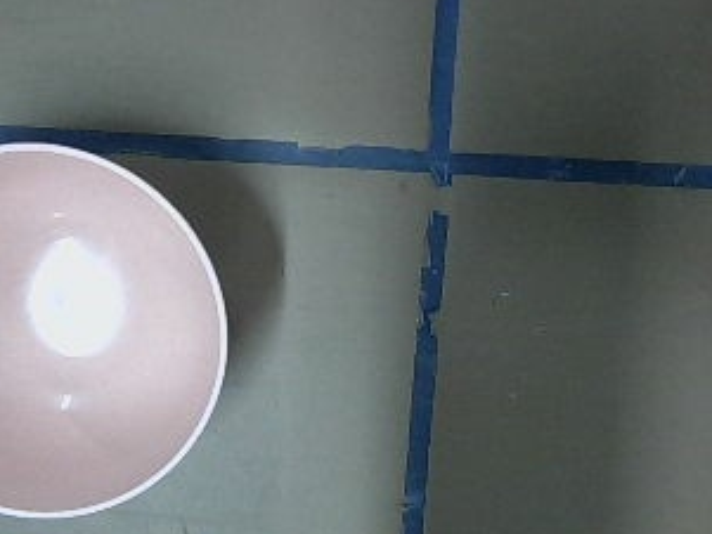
<question>The surface at [15, 289] or the surface at [53, 157]: which one is nearer the camera?</question>
<answer>The surface at [53, 157] is nearer the lens.</answer>
<question>How far does the surface at [654, 242] sit from the surface at [490, 348]?</question>
<answer>Looks like 85mm.</answer>
<question>I need the actual distance from the surface at [176, 223] to the surface at [53, 157], not the on-screen one.</question>
<answer>About 52mm, straight-line.</answer>
<question>How far into the scene is the surface at [490, 348], counting from the camera?</question>
<answer>Close to 496mm.</answer>
<question>Q: distance between the surface at [185, 461] and the surface at [549, 279]?</question>
<answer>Roughly 185mm in a straight line.</answer>
<question>Distance from camera: which is greater, the surface at [176, 223] or the surface at [185, 461]?</question>
<answer>The surface at [185, 461].</answer>
<question>Estimate depth: the surface at [654, 242].</question>
<answer>The depth is 489mm.</answer>
